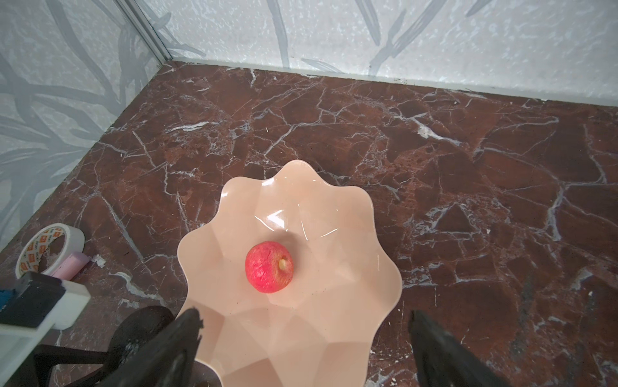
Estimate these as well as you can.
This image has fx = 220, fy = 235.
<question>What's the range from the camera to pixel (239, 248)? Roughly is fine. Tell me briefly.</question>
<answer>The camera is separated from pixel (239, 248) by 305 mm.</answer>
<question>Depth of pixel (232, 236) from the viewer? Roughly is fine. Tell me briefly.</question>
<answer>The z-distance from the camera to pixel (232, 236) is 304 mm.</answer>
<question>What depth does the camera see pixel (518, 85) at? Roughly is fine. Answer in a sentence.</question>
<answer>From where the picture was taken, pixel (518, 85) is about 382 mm away.</answer>
